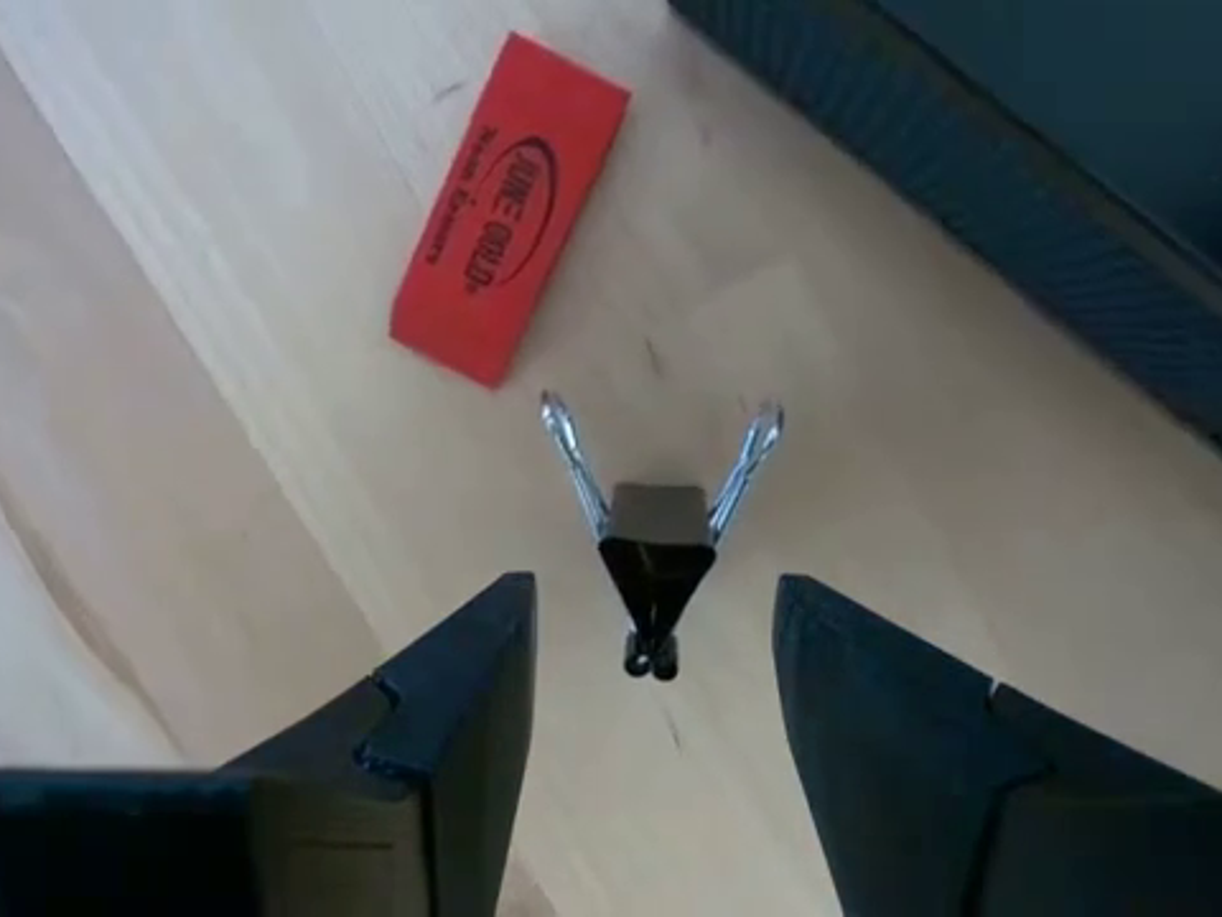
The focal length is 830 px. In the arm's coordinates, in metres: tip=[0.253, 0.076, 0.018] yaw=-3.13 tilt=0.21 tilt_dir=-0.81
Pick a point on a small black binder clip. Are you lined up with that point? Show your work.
Small black binder clip: at (650, 551)
Going straight down, the gripper lands at: (659, 609)
Offset right in the picture ~ -0.001 m
Offset up in the picture ~ 0.008 m
Picture right, in the arm's axes = (cos(yaw), sin(yaw)) = (cos(-3.13), sin(-3.13)) = (-1.000, -0.012)
Picture up, in the arm's axes = (-sin(yaw), cos(yaw)) = (0.012, -1.000)
Move = offset right * picture right + offset up * picture up = -0.001 * (-1.000, -0.012) + 0.008 * (0.012, -1.000) = (0.001, -0.008) m
Target = tip + move = (0.253, 0.076) + (0.001, -0.008) = (0.254, 0.068) m
Length of the move = sqrt(0.001**2 + (-0.008)**2) = 0.008 m
Lined up (within 0.02 m)? 0.008 < 0.02, so yes
